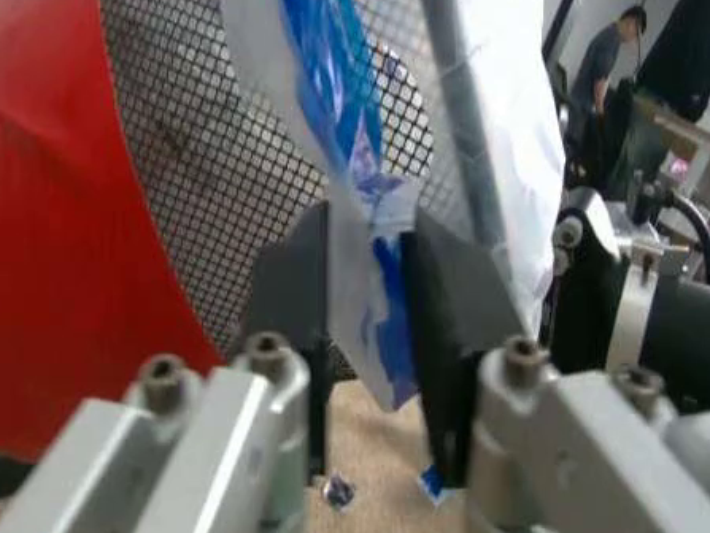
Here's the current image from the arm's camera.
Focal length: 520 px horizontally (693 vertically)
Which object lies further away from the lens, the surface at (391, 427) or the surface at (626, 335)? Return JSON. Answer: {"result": "surface at (391, 427)"}
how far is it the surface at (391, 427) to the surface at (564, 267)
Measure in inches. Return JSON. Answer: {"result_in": 28.8}
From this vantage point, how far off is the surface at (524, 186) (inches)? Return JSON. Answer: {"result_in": 6.4}
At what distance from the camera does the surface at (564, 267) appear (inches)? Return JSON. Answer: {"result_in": 9.9}
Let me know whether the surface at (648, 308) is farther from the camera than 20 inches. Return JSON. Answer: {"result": false}
